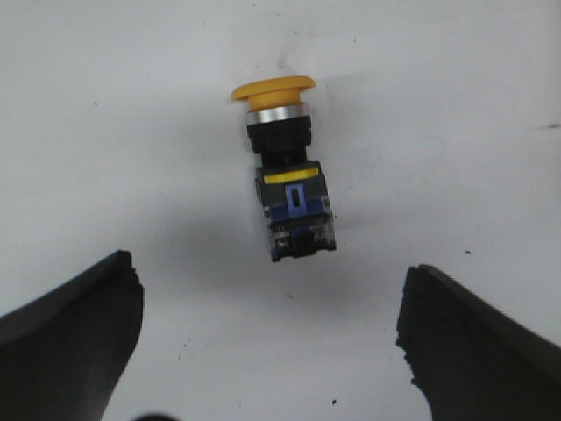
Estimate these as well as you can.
> Find the distance between the point at 215,163 and the camera.
(1) 36 cm (2) 21 cm (3) 7 cm (4) 12 cm
2
> What depth does the camera see the point at 334,117 at?
(1) 13 cm (2) 22 cm
2
> From this vantage point, how far off is the point at 523,82?
(1) 36 cm (2) 56 cm (3) 23 cm (4) 15 cm
3
> What's the distance from my viewpoint to the point at 363,280?
(1) 15 cm (2) 23 cm
2
> Could you tell me how far apart the point at 406,67 and the point at 3,190 really are?
(1) 33 cm (2) 20 cm
2
> How far from the camera would you say the point at 406,67 is?
(1) 22 cm (2) 12 cm (3) 4 cm (4) 7 cm
1
